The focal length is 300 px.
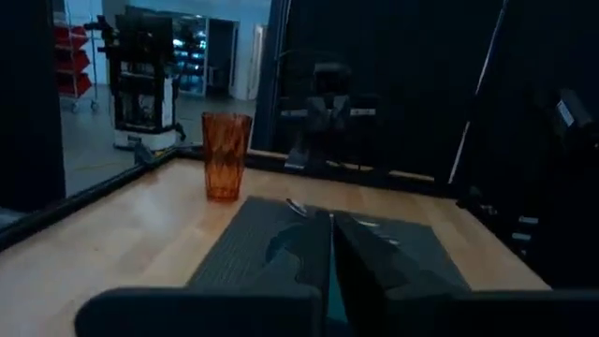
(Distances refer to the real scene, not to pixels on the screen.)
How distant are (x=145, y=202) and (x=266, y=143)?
0.57 m

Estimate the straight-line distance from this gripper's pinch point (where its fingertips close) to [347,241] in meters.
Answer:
0.03

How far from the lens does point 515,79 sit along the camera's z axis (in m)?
0.88

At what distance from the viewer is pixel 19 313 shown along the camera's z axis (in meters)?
0.27

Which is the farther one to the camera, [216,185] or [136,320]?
[216,185]

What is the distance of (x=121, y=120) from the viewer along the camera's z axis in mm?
3052

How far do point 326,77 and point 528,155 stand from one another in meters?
0.69

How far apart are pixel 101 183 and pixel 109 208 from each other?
8.2 centimetres

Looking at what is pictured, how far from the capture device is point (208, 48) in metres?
4.30

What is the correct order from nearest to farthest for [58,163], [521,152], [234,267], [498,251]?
1. [234,267]
2. [498,251]
3. [521,152]
4. [58,163]

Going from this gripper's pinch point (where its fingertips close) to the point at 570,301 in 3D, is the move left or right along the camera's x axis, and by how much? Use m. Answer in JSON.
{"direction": "right", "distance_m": 0.020}

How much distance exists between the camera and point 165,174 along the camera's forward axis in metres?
0.65

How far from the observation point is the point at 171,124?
10.510 ft

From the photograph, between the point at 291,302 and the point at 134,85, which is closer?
the point at 291,302

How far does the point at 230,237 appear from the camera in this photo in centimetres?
45.0

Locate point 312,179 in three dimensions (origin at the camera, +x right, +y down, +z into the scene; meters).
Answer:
(0.025, 0.019, 0.757)

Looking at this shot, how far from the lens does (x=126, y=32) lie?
282.5 cm

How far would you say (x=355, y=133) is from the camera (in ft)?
1.85

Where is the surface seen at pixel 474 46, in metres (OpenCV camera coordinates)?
(0.534, -0.389, 0.932)

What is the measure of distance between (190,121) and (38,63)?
2294mm

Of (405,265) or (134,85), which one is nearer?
(405,265)

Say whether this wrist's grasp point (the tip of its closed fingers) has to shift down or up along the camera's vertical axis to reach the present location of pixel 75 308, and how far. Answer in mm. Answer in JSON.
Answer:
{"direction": "down", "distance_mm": 113}

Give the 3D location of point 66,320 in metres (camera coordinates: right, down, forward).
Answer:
(-0.214, 0.135, 0.272)

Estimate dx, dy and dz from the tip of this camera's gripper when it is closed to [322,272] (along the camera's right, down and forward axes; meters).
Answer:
(-0.006, 0.002, -0.047)

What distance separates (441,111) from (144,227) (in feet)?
3.02

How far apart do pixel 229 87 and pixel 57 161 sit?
10.319 feet

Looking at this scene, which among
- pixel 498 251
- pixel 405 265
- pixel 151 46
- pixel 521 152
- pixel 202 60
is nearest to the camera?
pixel 405 265
